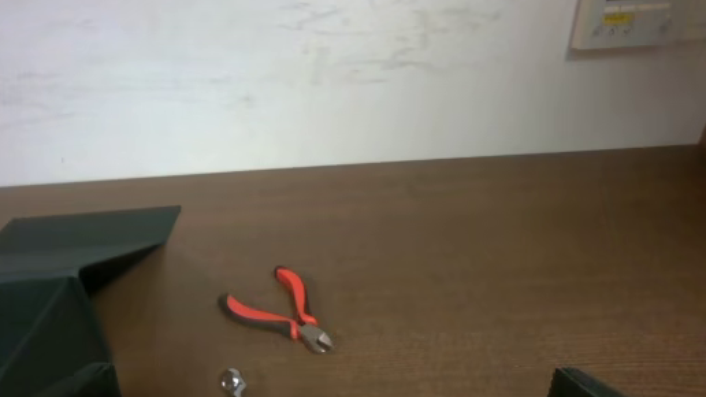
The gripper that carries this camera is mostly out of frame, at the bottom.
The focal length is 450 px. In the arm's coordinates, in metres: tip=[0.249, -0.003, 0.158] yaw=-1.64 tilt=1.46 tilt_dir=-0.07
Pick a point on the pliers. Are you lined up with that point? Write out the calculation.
Pliers: at (298, 329)
Where the gripper would land, going straight down: below the image
Offset right in the image ≈ -0.034 m
Offset up in the image ≈ 0.188 m
Image right, in the arm's axes = (cos(yaw), sin(yaw)) = (cos(-1.64), sin(-1.64)) = (-0.069, -0.998)
Image up, in the arm's axes = (-sin(yaw), cos(yaw)) = (0.998, -0.069)
Move = offset right × image right + offset up × image up = -0.034 × (-0.069, -0.998) + 0.188 × (0.998, -0.069) = (0.190, 0.021) m
Target = tip + move = (0.249, -0.003) + (0.190, 0.021) = (0.439, 0.018) m
Length of the move = √(0.190² + 0.021²) = 0.191 m
Lined up (within 0.02 m)? 0.191 ≥ 0.02, so no
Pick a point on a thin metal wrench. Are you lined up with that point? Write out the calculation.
Thin metal wrench: at (231, 378)
Where the gripper would land, going straight down: below the image
Offset right in the image ≈ -0.078 m
Offset up in the image ≈ 0.145 m
Image right, in the arm's axes = (cos(yaw), sin(yaw)) = (cos(-1.64), sin(-1.64)) = (-0.069, -0.998)
Image up, in the arm's axes = (-sin(yaw), cos(yaw)) = (0.998, -0.069)
Move = offset right × image right + offset up × image up = -0.078 × (-0.069, -0.998) + 0.145 × (0.998, -0.069) = (0.150, 0.068) m
Target = tip + move = (0.249, -0.003) + (0.150, 0.068) = (0.399, 0.065) m
Length of the move = √(0.150² + 0.068²) = 0.165 m
Lined up (within 0.02 m)? 0.165 ≥ 0.02, so no
